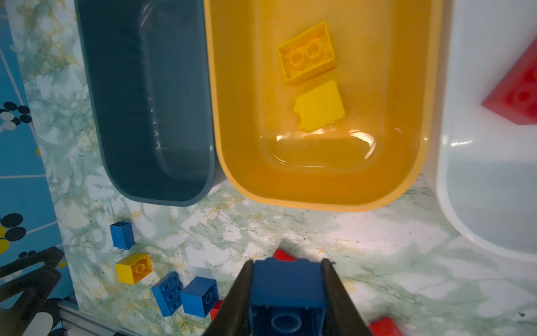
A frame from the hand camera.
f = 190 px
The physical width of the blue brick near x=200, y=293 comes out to 6 cm.
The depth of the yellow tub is 20 cm.
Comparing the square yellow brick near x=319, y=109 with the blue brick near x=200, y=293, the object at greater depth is the blue brick.
